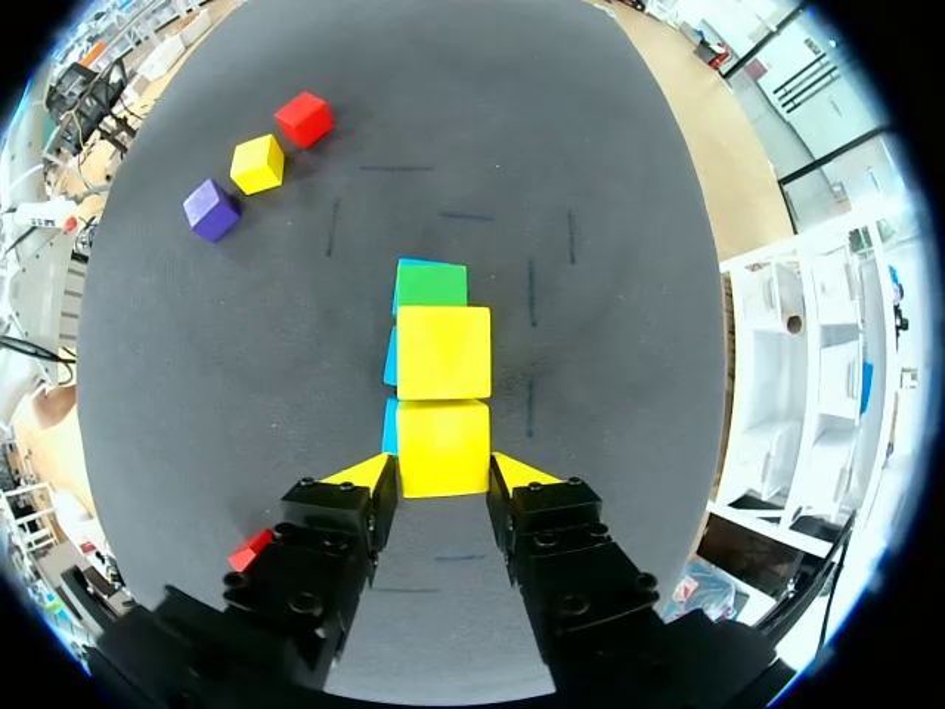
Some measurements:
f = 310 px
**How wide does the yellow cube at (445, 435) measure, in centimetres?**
2.8 centimetres

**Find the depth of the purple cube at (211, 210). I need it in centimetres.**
14.7 centimetres

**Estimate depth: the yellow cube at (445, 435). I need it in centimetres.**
9.3 centimetres

